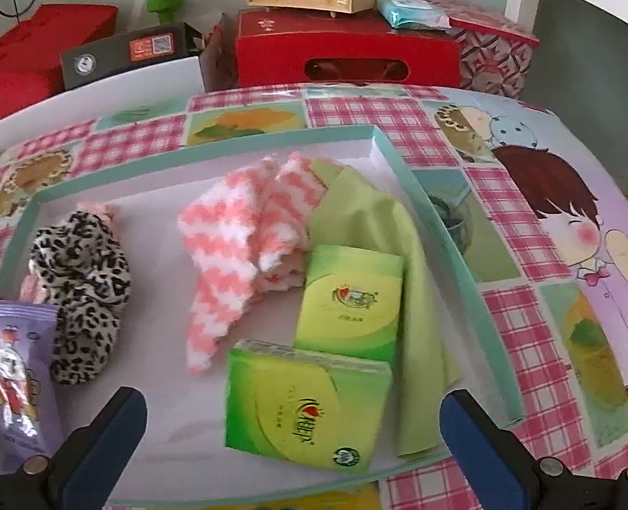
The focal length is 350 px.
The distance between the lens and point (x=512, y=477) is 59 millimetres.
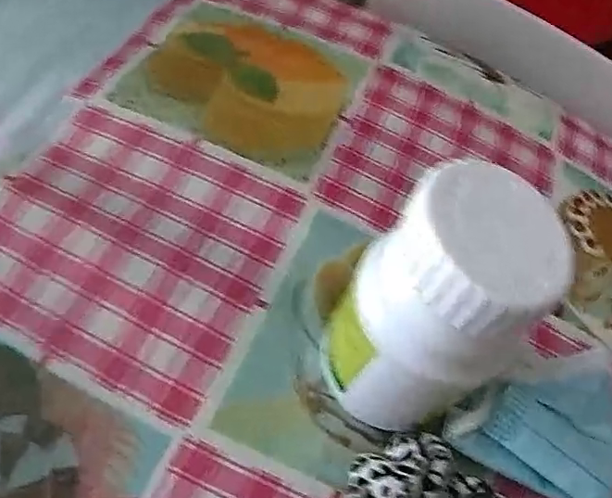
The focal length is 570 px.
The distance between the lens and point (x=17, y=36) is 296 millimetres.
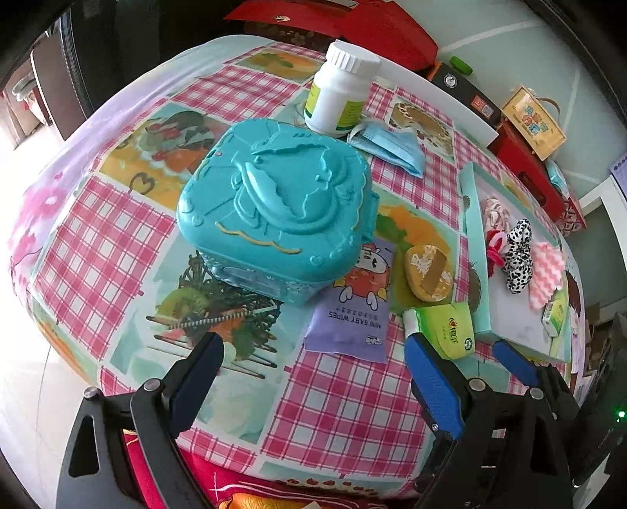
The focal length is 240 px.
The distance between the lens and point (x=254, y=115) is 220 millimetres.
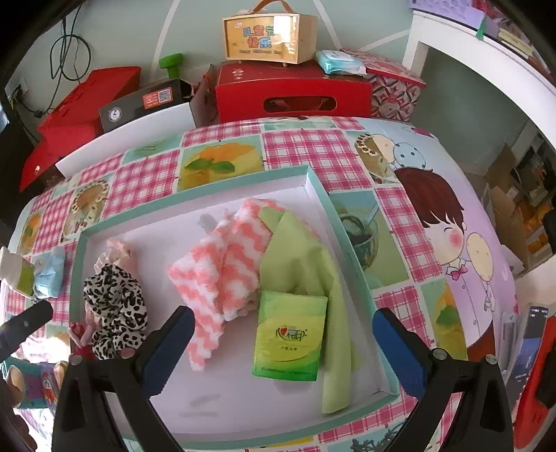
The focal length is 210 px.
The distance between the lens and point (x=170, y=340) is 77 millimetres.
